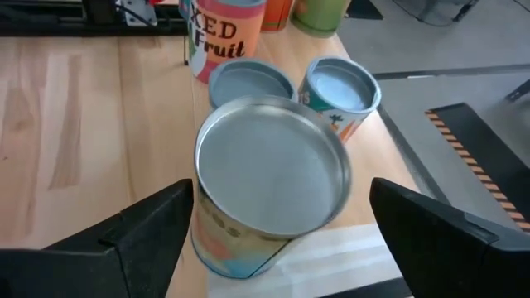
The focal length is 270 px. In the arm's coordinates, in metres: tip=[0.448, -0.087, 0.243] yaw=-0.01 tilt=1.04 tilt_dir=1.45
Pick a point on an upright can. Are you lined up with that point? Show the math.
Upright can: at (269, 182)
Going straight down, the gripper lands at: (288, 195)
Gap right in the picture ≈ -0.009 m
Gap up in the picture ≈ 0.002 m
Picture right, in the arm's axes = (cos(yaw), sin(yaw)) = (cos(-0.01), sin(-0.01)) = (1.000, -0.010)
Picture up, in the arm's axes = (-sin(yaw), cos(yaw)) = (0.010, 1.000)
Move = gap right × picture right + gap up × picture up = -0.009 × (1.000, -0.010) + 0.002 × (0.010, 1.000) = (-0.009, 0.002) m
Target = tip + move = (0.448, -0.087) + (-0.009, 0.002) = (0.439, -0.085) m
Length of the move = √((-0.009)² + 0.002²) = 0.009 m
Lined up (within 0.02 m)? 0.009 < 0.02, so yes
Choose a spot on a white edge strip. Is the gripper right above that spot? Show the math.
White edge strip: at (332, 256)
Going straight down, the gripper lands at: (288, 195)
Gap right in the picture ≈ 0.059 m
Gap up in the picture ≈ 0.008 m (measured in the arm's xy plane; from this camera angle, the point appears below the landing spot)
Picture right, in the arm's axes = (cos(yaw), sin(yaw)) = (cos(-0.01), sin(-0.01)) = (1.000, -0.010)
Picture up, in the arm's axes = (-sin(yaw), cos(yaw)) = (0.010, 1.000)
Move = gap right × picture right + gap up × picture up = 0.059 × (1.000, -0.010) + 0.008 × (0.010, 1.000) = (0.059, 0.007) m
Target = tip + move = (0.448, -0.087) + (0.059, 0.007) = (0.507, -0.080) m
Length of the move = √(0.059² + 0.007²) = 0.059 m
Lined up (within 0.02 m)? 0.059 ≥ 0.02, so no
